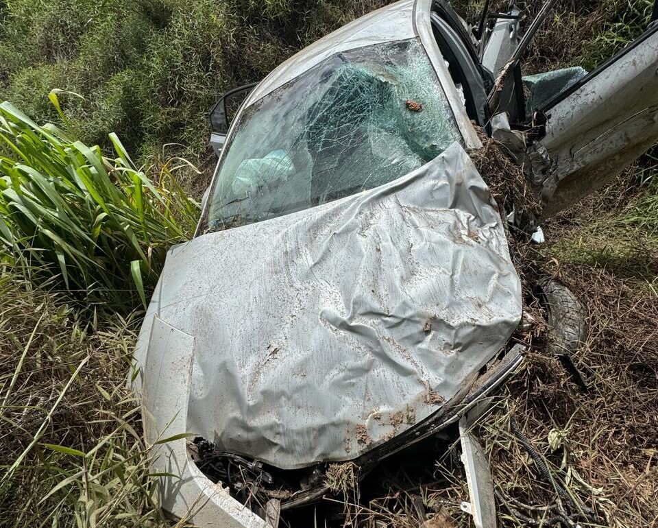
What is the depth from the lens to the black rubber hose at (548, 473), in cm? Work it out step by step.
Edge pixels: (509, 423), (585, 516)
Real size across the view ≈ 39.2 cm
Size in the image = sqrt((585 - 509)^2 + (516 - 423)^2) = 120 px
Focal length ≈ 510 px
Distance from the camera = focal length * real size / size in the image = 510 * 39.2 / 120 = 166.6 cm
